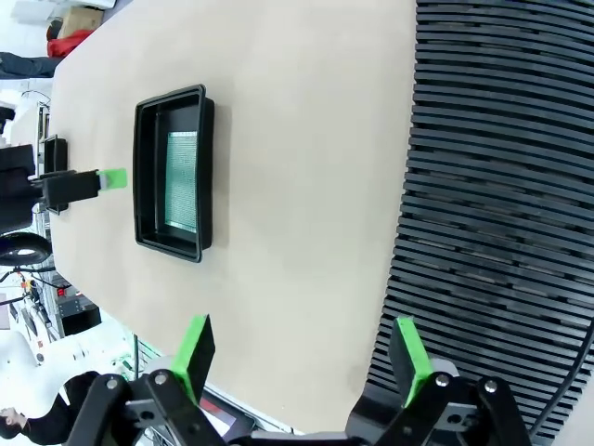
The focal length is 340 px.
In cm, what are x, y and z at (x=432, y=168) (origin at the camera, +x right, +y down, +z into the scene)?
(9.3, -4.3, 21.1)

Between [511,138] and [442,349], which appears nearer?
[511,138]

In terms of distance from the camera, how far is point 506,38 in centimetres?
16.5

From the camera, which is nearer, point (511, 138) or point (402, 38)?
point (511, 138)

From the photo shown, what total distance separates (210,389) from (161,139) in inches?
20.88

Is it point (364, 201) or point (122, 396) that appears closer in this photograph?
point (122, 396)

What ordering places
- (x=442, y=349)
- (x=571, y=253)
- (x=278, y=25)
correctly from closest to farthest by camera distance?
1. (x=571, y=253)
2. (x=442, y=349)
3. (x=278, y=25)

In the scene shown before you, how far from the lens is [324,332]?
0.307 metres

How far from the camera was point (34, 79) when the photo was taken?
2.289 m

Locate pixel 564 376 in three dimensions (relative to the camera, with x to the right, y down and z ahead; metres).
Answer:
(0.196, 0.106, 0.169)

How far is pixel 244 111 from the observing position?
0.323 metres

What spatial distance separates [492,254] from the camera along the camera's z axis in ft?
0.640

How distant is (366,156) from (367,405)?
208 mm

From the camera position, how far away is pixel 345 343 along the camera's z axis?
29.6 centimetres

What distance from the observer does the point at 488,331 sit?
7.92 inches

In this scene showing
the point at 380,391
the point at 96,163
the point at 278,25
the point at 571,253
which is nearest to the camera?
the point at 571,253

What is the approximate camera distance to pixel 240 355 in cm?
37.8

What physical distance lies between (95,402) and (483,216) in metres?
0.227

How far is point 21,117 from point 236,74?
2.169 metres

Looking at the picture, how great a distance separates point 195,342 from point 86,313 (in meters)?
2.695

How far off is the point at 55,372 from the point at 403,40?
3.151ft

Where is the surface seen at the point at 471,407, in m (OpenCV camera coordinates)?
(0.054, 0.054, 0.082)

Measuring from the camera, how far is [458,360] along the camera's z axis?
0.706ft
